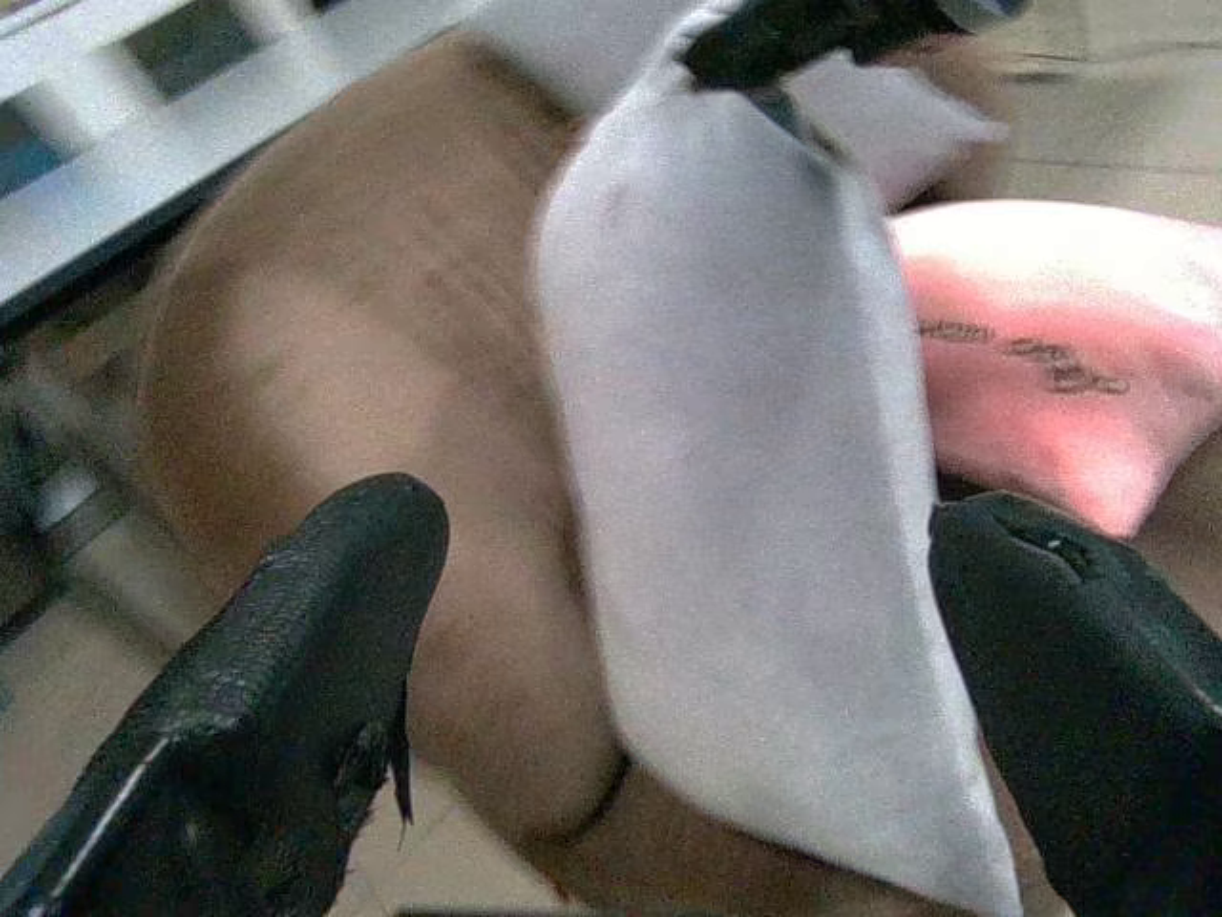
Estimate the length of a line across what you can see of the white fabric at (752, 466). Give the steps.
Physical size ≈ 40.4 cm
Opposite edges: (674, 37), (825, 858)
Size in pixels = √((825 − 674)² + (858 − 37)²) = 835 px
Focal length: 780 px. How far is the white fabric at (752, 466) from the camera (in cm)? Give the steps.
Depth = focal length × physical size / size in pixels = 780 × 40.4 / 835 = 37.7 cm
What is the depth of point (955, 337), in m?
0.482
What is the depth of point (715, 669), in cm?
39.5
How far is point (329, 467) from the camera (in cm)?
46.3
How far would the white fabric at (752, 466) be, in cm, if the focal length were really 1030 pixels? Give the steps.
Depth = focal length × physical size / size in pixels = 1030 × 40.4 / 835 = 49.8 cm
